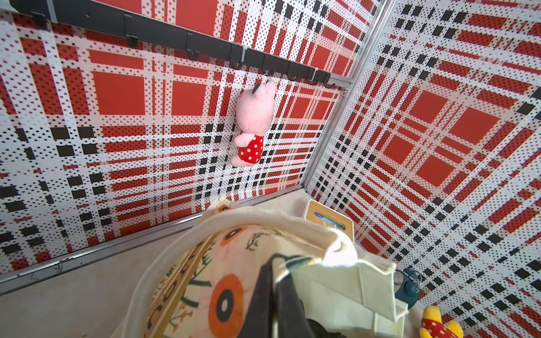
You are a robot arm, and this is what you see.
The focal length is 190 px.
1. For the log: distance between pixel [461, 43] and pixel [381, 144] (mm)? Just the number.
317
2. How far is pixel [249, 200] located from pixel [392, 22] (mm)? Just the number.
744
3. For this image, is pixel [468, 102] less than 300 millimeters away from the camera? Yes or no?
no
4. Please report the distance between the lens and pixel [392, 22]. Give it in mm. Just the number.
612
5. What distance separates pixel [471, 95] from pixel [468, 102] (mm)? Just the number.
16
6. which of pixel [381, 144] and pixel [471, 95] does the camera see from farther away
pixel [381, 144]
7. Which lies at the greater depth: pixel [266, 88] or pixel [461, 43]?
pixel [461, 43]
